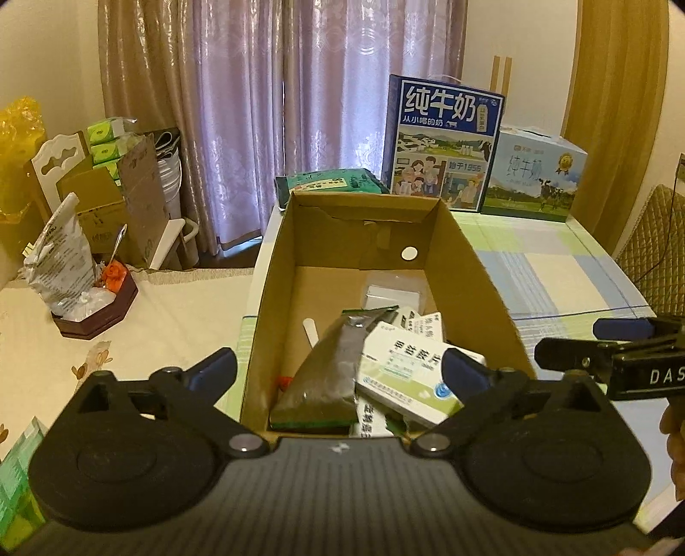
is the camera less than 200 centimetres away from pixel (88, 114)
Yes.
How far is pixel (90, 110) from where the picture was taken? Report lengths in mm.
1153 millimetres.
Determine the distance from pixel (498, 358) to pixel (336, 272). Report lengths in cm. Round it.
29 centimetres.
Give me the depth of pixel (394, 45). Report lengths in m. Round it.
1.18 metres.
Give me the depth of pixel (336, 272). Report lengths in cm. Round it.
49 centimetres.
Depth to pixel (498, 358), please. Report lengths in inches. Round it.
10 inches.
